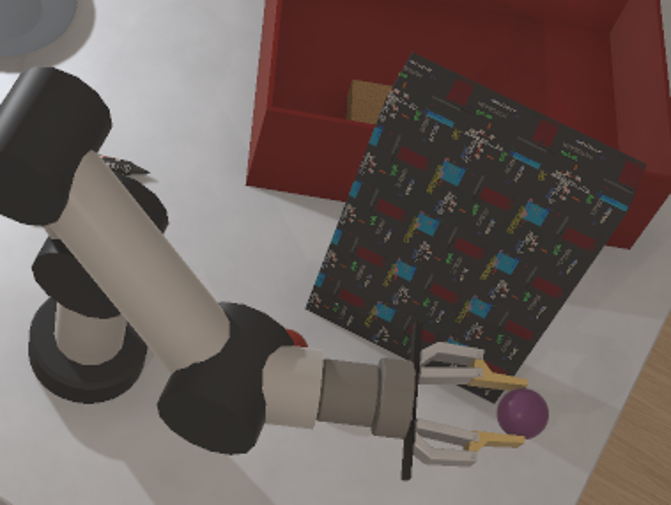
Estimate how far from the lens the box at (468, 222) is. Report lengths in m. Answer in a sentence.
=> The depth is 1.112 m.
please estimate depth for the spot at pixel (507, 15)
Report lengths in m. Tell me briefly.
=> Looks like 1.570 m.
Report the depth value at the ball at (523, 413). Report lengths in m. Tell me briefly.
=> Roughly 1.046 m from the viewpoint.
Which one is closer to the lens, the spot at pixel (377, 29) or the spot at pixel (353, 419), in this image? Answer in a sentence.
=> The spot at pixel (353, 419) is in front.
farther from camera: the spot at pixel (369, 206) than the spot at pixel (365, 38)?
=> no
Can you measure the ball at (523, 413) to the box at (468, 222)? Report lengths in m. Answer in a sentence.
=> It's about 0.164 m.
